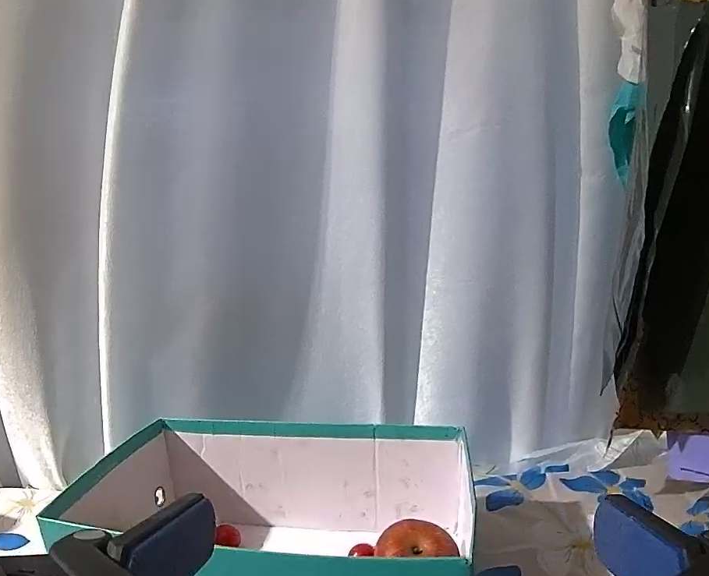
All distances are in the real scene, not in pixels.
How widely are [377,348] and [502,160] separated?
9.22 inches

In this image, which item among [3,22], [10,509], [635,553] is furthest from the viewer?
[10,509]

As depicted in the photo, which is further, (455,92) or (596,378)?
(596,378)

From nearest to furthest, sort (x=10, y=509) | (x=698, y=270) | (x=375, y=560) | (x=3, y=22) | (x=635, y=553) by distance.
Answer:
(x=635, y=553) < (x=375, y=560) < (x=698, y=270) < (x=3, y=22) < (x=10, y=509)

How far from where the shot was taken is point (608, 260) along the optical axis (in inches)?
23.51

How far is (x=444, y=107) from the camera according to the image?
0.58 metres

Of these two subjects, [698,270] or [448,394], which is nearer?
[698,270]

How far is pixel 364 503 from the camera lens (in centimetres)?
50.1

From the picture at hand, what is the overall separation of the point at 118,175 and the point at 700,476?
0.61 metres

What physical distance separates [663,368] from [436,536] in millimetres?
230

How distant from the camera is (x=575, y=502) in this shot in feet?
1.74

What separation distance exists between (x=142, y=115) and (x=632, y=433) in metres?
0.64

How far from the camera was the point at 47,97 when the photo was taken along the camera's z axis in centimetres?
52.1

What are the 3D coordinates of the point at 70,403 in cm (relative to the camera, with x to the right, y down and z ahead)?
(-31.1, 11.6, 57.2)

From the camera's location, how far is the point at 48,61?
51.4 cm

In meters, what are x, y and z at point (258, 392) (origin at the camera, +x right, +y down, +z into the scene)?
(-0.104, 0.110, 0.612)

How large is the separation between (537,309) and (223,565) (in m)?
0.43

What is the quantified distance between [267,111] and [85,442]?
1.321 feet

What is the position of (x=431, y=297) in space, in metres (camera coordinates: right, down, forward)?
(0.081, 0.009, 0.610)

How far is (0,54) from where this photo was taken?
0.48 metres

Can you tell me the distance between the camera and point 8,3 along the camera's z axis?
18.77 inches

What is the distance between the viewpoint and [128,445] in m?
0.46

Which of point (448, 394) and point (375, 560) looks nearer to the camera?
point (375, 560)
